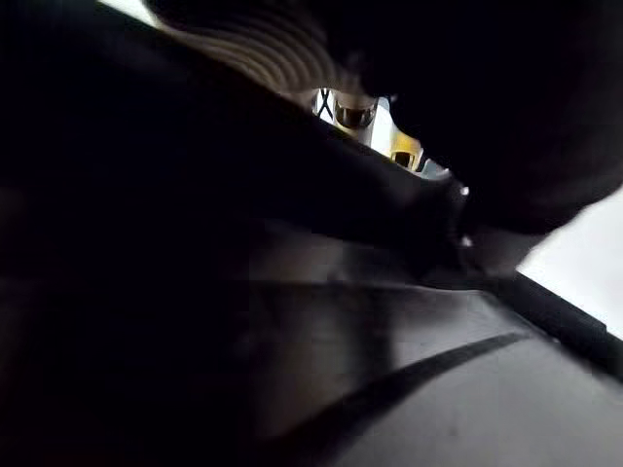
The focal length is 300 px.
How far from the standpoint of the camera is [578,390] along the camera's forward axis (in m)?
0.146

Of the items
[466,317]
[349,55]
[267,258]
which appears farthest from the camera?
[466,317]

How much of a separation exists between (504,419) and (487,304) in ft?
0.221

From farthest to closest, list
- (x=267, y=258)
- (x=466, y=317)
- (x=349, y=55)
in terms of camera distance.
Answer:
(x=466, y=317) > (x=267, y=258) > (x=349, y=55)

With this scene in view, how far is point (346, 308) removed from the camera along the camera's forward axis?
11.2 cm

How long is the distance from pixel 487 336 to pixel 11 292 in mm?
167

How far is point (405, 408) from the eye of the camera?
3.95 inches

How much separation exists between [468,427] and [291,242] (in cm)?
9.3

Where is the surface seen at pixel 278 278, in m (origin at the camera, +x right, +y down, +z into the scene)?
(-0.013, 0.009, 0.103)

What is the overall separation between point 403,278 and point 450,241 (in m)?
0.025

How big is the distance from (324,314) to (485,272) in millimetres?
76

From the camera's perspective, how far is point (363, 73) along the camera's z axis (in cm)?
6.9

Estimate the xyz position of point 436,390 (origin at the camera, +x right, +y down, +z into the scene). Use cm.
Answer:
(4.0, 4.8, 10.4)

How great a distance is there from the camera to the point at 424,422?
0.349 feet

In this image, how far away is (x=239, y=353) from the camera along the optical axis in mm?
82

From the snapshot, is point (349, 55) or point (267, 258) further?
point (267, 258)

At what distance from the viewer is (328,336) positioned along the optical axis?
0.100 meters

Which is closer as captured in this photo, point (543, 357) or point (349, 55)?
point (349, 55)

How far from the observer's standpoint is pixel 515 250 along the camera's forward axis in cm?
11.2

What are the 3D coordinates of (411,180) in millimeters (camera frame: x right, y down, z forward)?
(36, -27, 118)

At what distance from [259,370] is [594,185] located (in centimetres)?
9.6

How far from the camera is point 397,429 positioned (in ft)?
0.338

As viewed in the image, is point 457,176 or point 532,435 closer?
point 457,176
